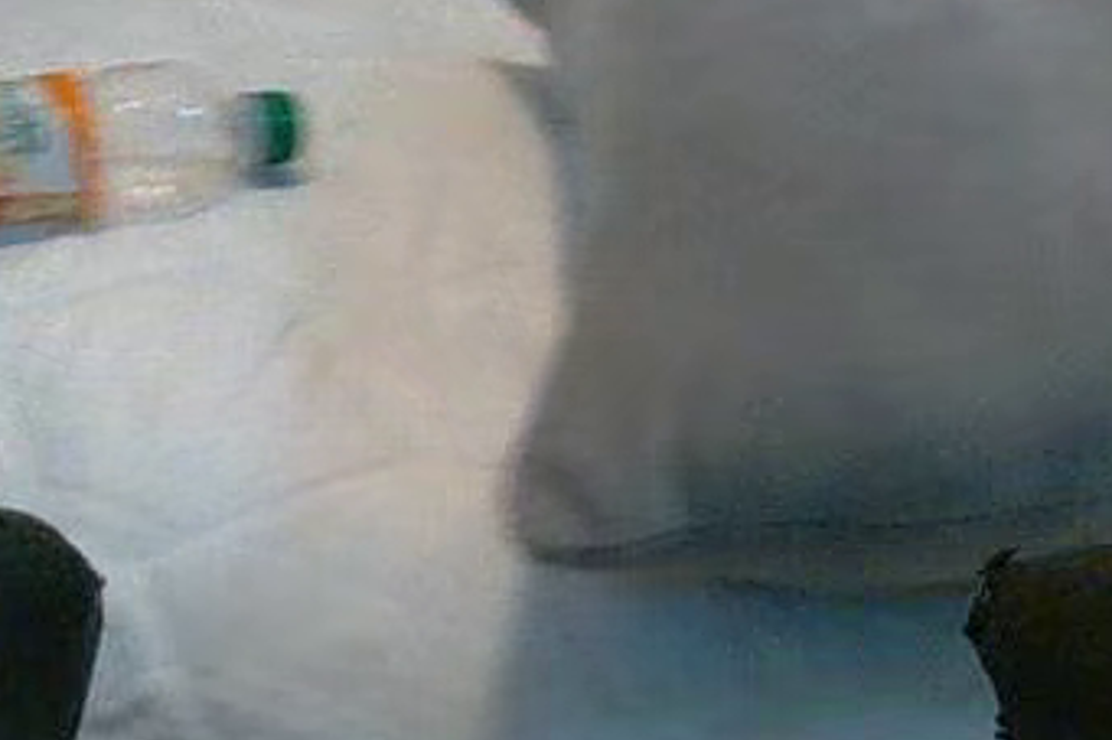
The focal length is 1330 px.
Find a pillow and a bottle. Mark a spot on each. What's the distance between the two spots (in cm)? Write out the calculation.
Pillow: pixel (970, 200), depth ≈ 28.4 cm
Bottle: pixel (27, 151), depth ≈ 46.0 cm
Difference in the image plane ≈ 26.3 cm
Depth difference = 46.0 - 28.4 = 17.6 cm
Total distance = √(difference in the image plane² + depth difference²) = √(26.3² + 17.6²) = 31.6 cm
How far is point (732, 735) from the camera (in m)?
0.35
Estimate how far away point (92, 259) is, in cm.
47.5
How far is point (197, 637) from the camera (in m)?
0.38
